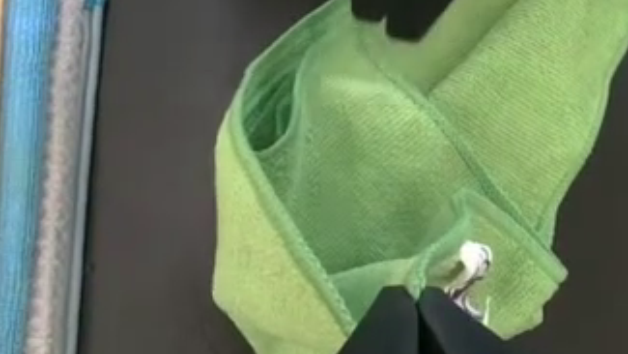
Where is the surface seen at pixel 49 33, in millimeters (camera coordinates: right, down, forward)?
(-92, -50, 229)

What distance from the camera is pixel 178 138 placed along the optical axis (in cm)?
25.2

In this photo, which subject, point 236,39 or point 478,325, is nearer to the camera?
point 478,325

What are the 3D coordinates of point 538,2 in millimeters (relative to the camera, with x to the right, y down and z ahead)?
(82, -63, 226)

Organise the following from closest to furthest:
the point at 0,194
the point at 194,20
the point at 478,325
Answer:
the point at 478,325
the point at 0,194
the point at 194,20

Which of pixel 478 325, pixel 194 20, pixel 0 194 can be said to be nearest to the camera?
pixel 478 325

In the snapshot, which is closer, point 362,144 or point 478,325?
point 478,325

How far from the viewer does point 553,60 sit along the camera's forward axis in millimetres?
229

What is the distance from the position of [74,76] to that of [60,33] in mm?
15

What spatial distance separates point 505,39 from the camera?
23.1cm

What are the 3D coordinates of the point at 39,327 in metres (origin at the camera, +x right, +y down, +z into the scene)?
(-0.095, 0.053, 0.221)

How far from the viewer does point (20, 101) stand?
0.217 meters

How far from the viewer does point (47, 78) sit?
0.752 ft

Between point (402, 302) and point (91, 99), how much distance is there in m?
0.188

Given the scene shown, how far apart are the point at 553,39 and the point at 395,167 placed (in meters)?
0.075

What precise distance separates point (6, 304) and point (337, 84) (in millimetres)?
136

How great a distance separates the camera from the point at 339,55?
236mm

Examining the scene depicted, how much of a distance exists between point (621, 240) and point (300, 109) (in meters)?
0.149

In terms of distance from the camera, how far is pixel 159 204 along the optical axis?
0.248 meters

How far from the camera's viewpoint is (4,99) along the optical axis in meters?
0.213

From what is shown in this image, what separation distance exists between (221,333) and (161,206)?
0.055m

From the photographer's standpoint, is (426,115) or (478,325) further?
(426,115)

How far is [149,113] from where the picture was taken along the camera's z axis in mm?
252
